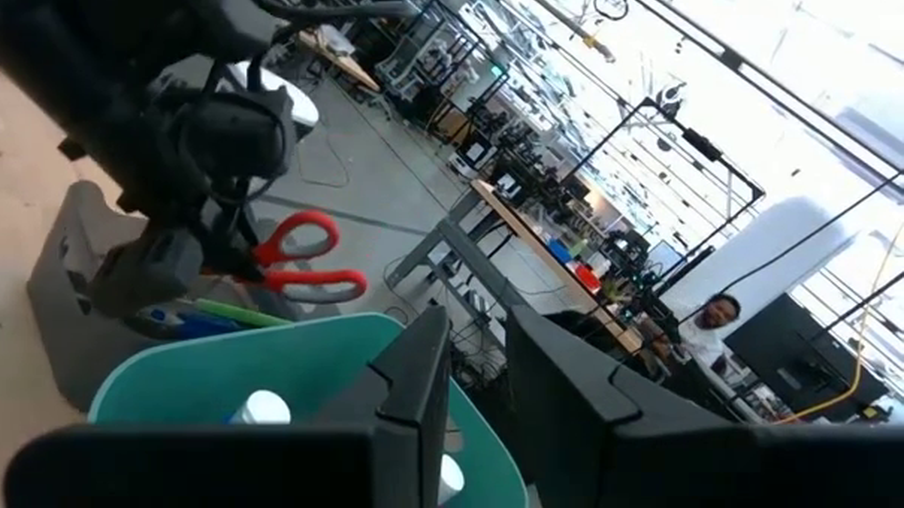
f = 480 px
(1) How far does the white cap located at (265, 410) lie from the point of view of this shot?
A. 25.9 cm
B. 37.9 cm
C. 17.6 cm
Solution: A
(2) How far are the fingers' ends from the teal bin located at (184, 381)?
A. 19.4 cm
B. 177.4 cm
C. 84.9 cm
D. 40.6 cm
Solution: A
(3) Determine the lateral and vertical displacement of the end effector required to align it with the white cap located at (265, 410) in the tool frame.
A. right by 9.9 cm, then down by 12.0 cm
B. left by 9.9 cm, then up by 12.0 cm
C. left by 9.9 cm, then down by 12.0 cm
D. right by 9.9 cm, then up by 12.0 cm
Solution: C
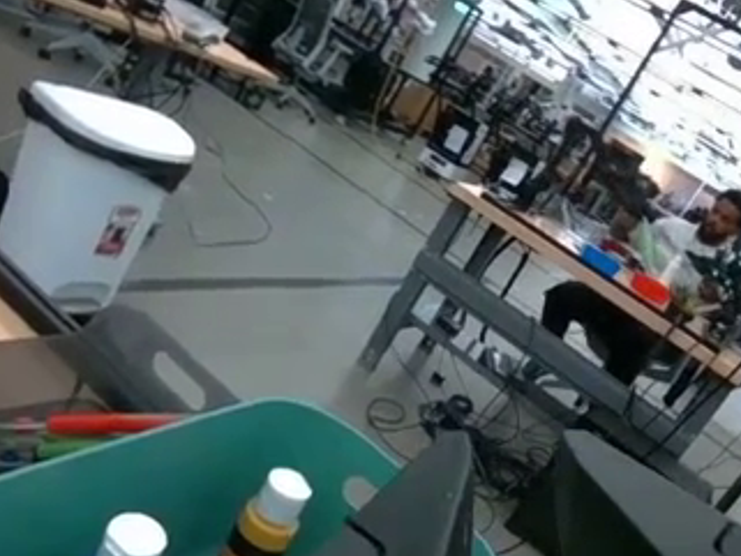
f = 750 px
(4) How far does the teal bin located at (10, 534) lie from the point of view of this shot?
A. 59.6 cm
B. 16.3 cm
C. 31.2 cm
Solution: C
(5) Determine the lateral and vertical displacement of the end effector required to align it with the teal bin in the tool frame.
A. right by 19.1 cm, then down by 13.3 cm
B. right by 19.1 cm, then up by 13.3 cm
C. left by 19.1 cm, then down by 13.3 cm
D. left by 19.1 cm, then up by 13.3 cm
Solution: C
